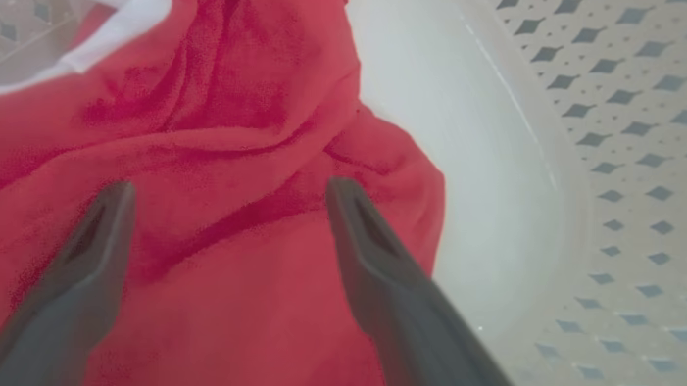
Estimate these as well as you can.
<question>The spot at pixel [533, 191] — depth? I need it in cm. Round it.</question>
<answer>21 cm</answer>
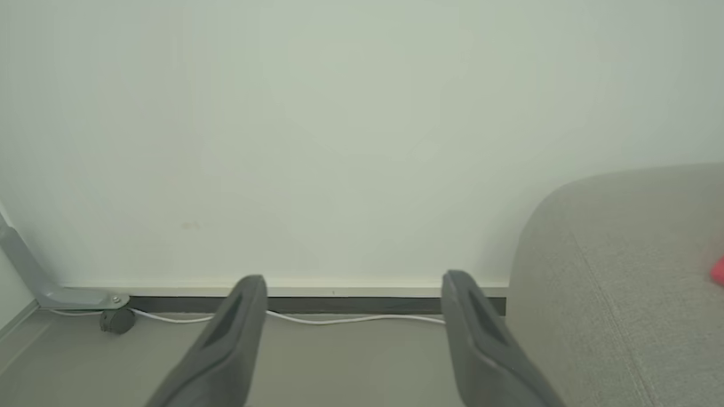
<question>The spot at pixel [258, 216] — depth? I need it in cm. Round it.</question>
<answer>80 cm</answer>
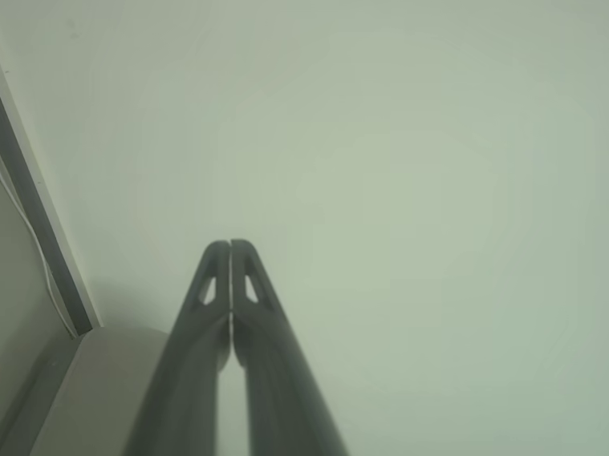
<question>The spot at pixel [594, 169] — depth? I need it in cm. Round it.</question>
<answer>80 cm</answer>
